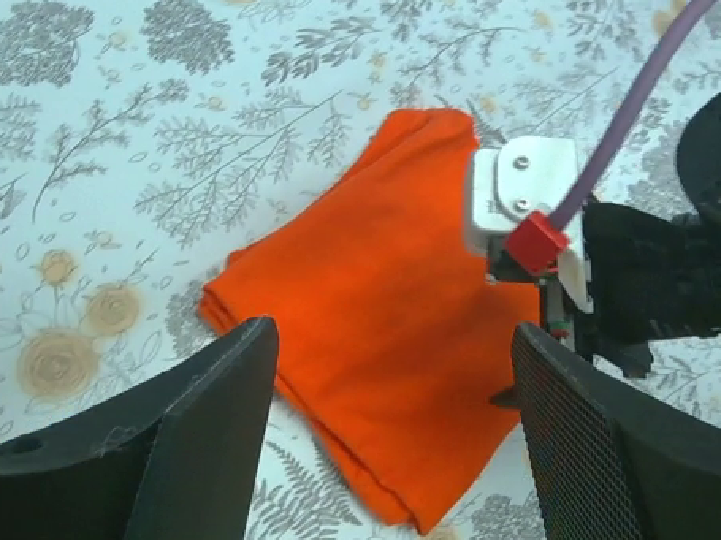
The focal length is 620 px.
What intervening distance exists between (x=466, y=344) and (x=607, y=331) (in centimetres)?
15.1

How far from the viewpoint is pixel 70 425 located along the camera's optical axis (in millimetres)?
86

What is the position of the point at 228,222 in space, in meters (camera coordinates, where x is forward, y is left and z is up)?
(0.403, 0.084, 0.031)

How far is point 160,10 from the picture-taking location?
0.42 metres

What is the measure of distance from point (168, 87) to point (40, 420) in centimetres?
21.7

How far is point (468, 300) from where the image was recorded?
0.43 m

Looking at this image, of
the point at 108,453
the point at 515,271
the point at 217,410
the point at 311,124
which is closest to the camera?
the point at 108,453

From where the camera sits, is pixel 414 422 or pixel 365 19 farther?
pixel 365 19

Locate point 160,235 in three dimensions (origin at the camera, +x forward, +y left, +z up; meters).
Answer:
(0.387, 0.122, 0.022)

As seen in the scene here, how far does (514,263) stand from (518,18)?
0.37 m

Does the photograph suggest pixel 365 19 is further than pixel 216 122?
Yes

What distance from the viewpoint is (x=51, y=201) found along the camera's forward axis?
37.1 cm

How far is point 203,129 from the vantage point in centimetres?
41.2

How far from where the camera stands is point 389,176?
424 millimetres

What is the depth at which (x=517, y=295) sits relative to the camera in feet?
1.45

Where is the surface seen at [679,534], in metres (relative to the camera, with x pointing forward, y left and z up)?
(0.060, -0.032, -0.026)

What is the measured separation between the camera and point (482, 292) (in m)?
0.43

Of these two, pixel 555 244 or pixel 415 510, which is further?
pixel 415 510

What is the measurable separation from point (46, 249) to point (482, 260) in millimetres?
278

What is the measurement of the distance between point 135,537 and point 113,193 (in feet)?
1.12

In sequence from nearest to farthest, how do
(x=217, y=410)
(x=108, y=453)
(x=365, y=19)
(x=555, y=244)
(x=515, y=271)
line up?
1. (x=108, y=453)
2. (x=217, y=410)
3. (x=555, y=244)
4. (x=515, y=271)
5. (x=365, y=19)

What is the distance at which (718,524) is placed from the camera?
5.2 cm

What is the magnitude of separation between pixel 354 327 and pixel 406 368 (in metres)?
0.04
